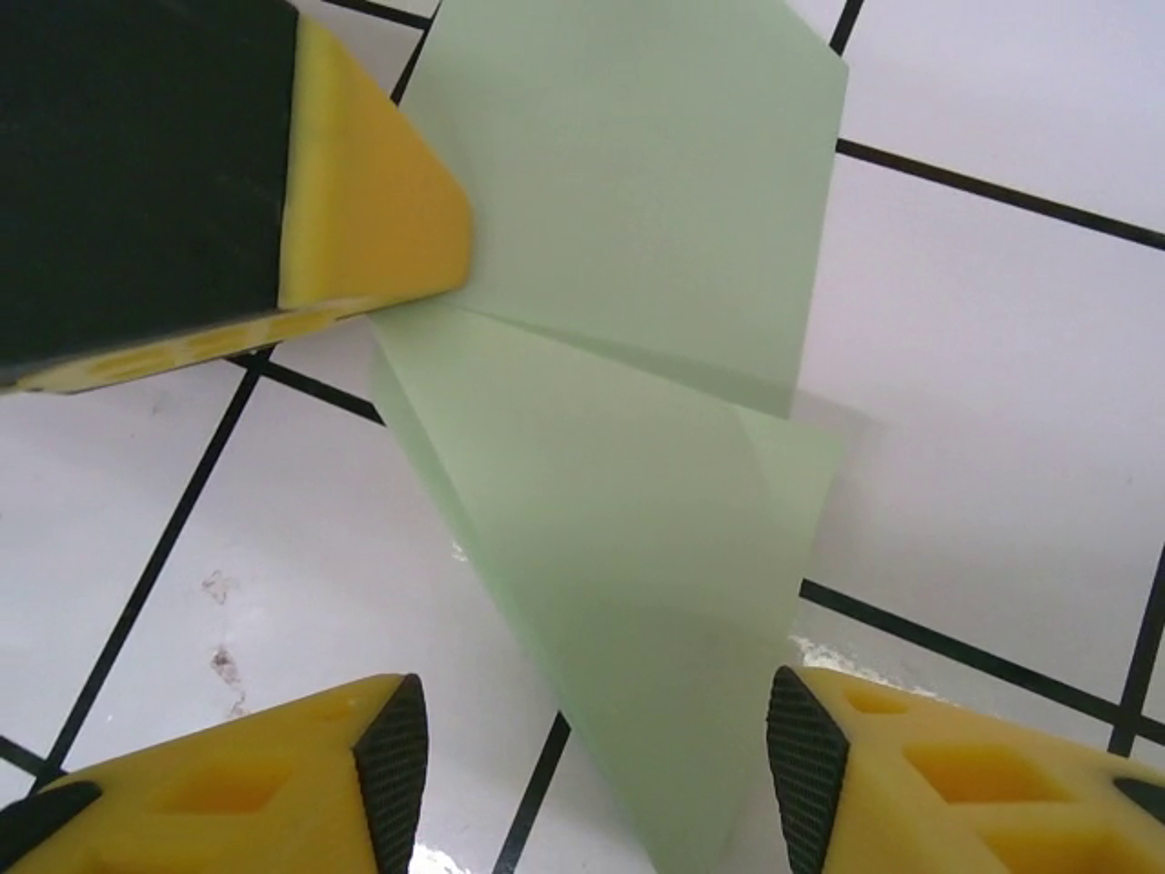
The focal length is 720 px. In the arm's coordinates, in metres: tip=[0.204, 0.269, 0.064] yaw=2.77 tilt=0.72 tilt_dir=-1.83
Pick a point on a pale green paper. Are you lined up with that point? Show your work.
Pale green paper: pixel (632, 514)
Going straight down, the gripper lands at: (625, 681)
Offset right in the picture: about 0.003 m
Offset up in the picture: about 0.034 m
Picture right, in the arm's axes = (cos(yaw), sin(yaw)) = (cos(2.77), sin(2.77)) = (-0.932, 0.363)
Picture up, in the arm's axes = (-sin(yaw), cos(yaw)) = (-0.363, -0.932)
Move = offset right * picture right + offset up * picture up = 0.003 * (-0.932, 0.363) + 0.034 * (-0.363, -0.932) = (-0.015, -0.031) m
Goal = tip + move = (0.204, 0.269) + (-0.015, -0.031) = (0.189, 0.238) m
Distance to move = sqrt((-0.015)^2 + (-0.031)^2) = 0.034 m
Lined up (within 0.02 m)? 0.034 >= 0.02, so no
